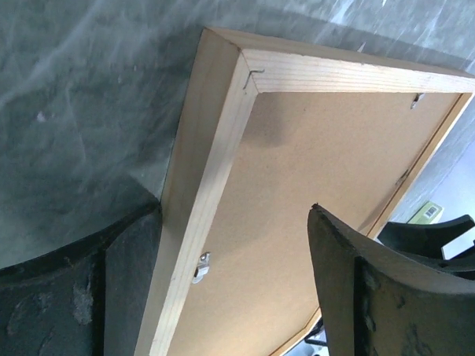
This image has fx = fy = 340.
**Which side of the fingers is the brown rectangular backing board at pixel <332, 145> on, and how far over? Reply in plain English.**
About 0.059 m to the right.

**How far forward, along the gripper's axis, is the brown rectangular backing board at pixel <332, 145> from the tips of the jaws? Reply in plain English.**
0.066 m forward.

